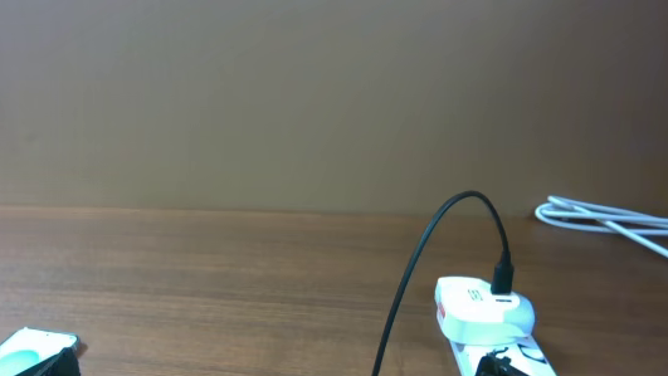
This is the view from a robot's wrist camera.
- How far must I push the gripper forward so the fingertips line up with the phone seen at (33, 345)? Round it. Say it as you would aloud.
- twenty-one centimetres
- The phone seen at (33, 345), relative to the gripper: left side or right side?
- left
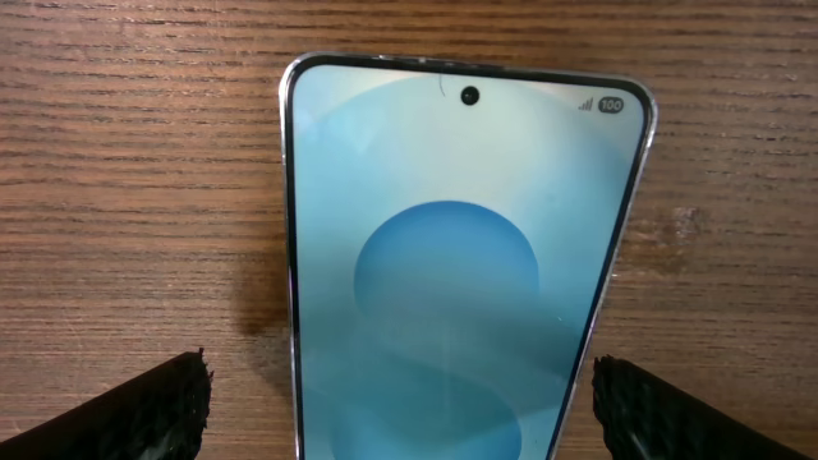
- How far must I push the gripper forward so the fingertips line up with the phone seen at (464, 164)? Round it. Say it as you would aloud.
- one centimetre
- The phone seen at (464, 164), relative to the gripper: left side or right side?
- right
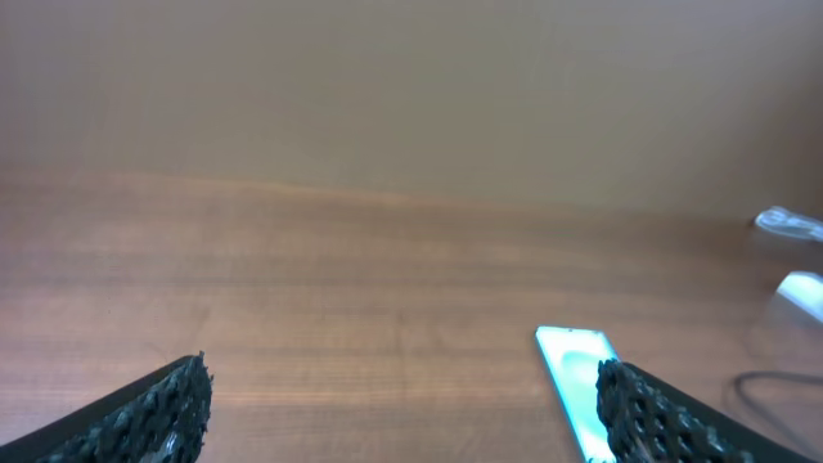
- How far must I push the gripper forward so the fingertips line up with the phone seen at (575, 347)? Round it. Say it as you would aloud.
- twenty-two centimetres
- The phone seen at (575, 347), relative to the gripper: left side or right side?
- right
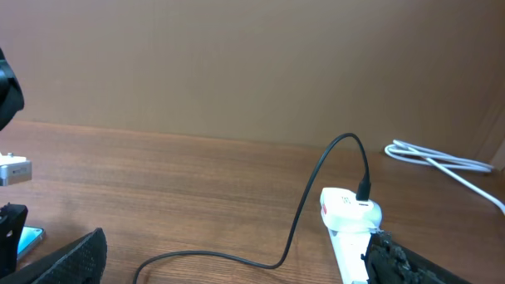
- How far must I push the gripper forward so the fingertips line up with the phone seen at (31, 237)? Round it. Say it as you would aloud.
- seventeen centimetres
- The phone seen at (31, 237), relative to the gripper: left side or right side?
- left
